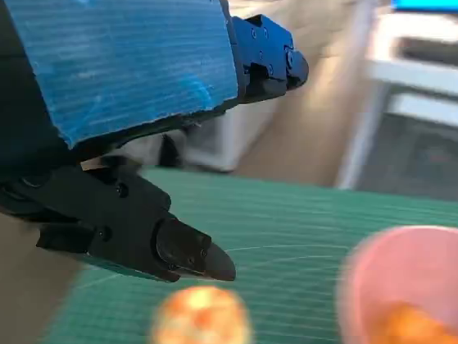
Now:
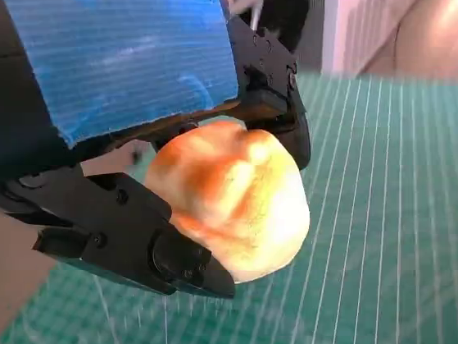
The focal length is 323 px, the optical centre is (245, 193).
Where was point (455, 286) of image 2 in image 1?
[319, 328]
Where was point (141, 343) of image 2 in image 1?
out of view
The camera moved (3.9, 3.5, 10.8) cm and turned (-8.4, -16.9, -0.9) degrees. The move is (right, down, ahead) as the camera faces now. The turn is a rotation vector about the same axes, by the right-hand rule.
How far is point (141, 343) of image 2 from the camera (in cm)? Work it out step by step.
In image 1: out of view, so can't triangulate
Depth ≈ 16.3 cm
